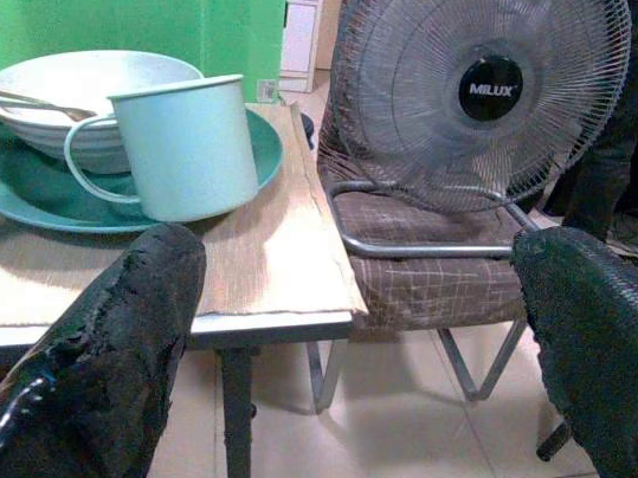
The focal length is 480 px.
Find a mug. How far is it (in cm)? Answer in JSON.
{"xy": [184, 129], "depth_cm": 26.8}
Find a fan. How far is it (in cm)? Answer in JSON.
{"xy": [482, 55], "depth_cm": 65.0}
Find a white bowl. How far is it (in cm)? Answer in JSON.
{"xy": [71, 78], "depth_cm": 41.3}
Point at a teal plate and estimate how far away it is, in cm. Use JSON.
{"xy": [26, 185], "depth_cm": 33.7}
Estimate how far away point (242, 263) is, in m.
0.319
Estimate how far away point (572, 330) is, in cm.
8.0
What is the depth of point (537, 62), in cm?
65.9
